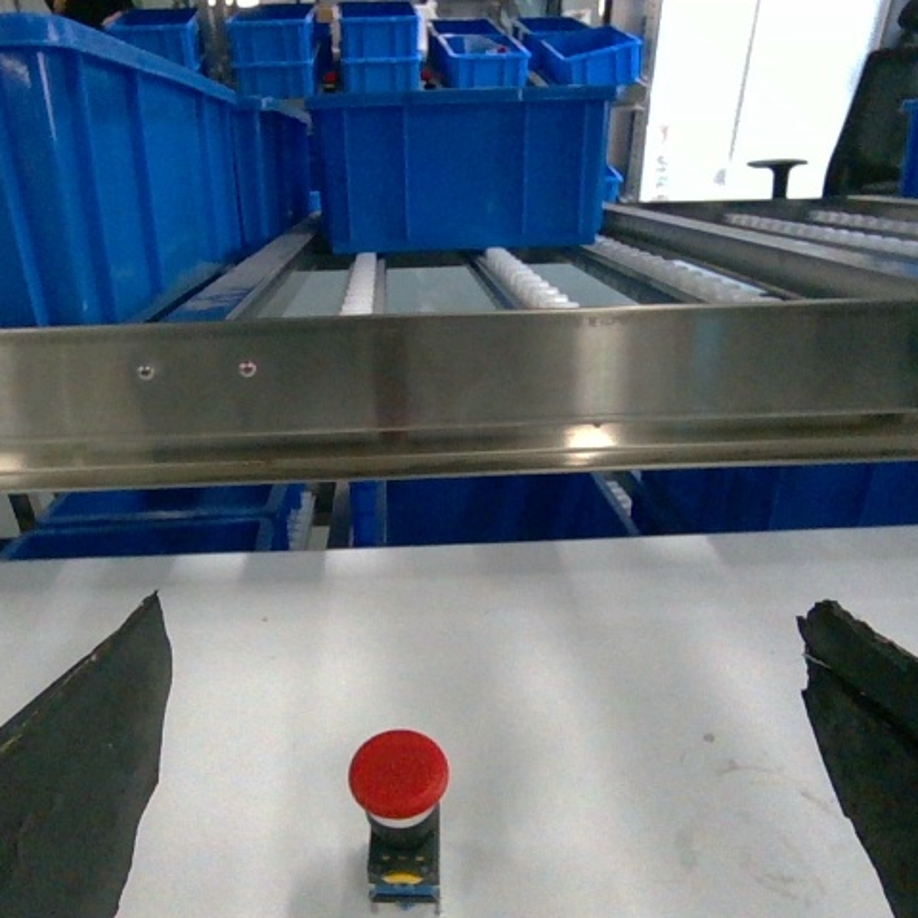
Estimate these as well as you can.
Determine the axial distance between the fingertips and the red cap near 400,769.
Close to 0.121 m.
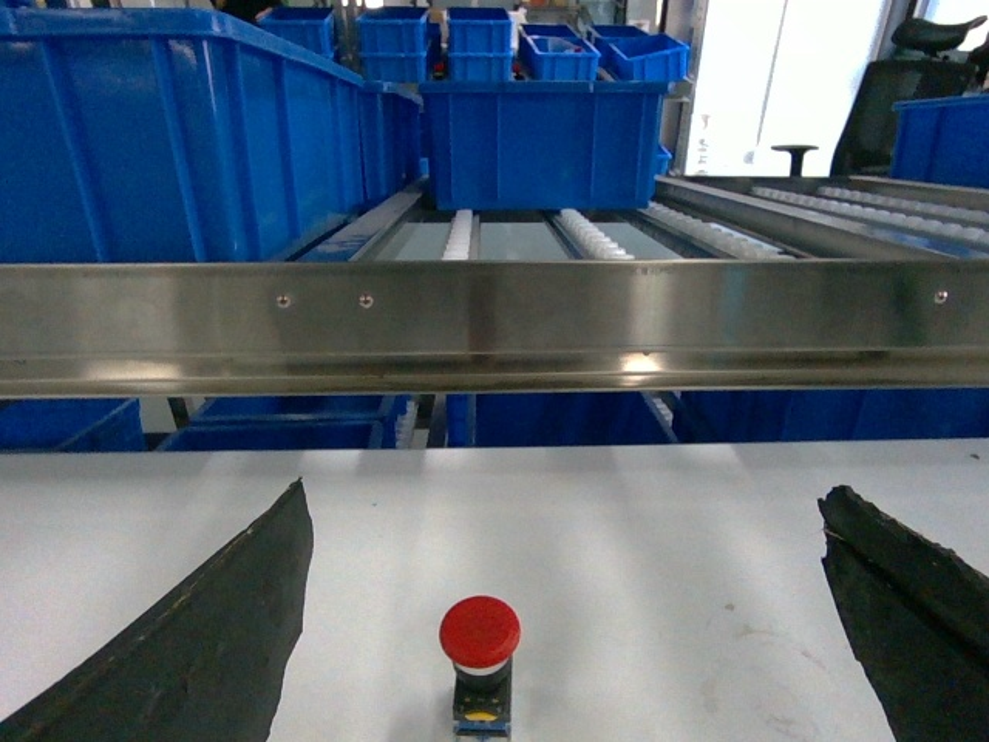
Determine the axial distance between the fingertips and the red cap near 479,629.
Close to 0.119 m.
